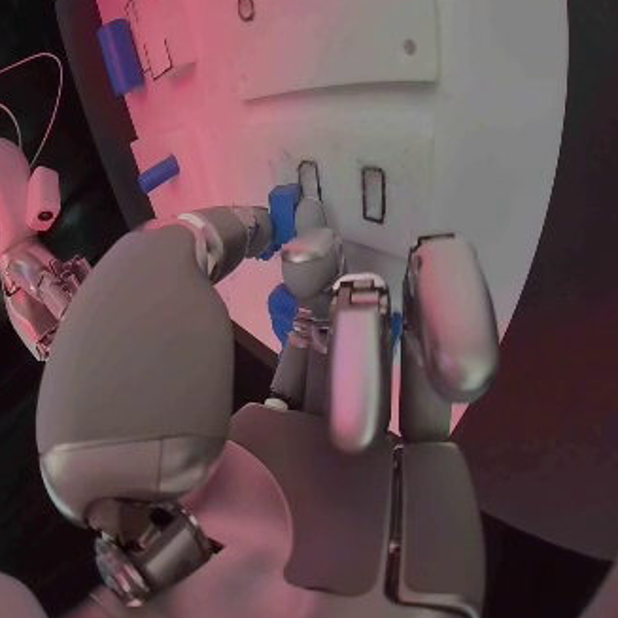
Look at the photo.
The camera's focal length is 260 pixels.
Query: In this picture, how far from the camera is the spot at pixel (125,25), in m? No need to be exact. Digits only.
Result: 0.13
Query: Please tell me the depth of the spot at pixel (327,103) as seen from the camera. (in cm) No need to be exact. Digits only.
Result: 11
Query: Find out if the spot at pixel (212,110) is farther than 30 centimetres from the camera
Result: no
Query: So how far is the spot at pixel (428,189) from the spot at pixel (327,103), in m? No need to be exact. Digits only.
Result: 0.06
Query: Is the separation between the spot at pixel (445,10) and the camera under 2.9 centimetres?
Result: no
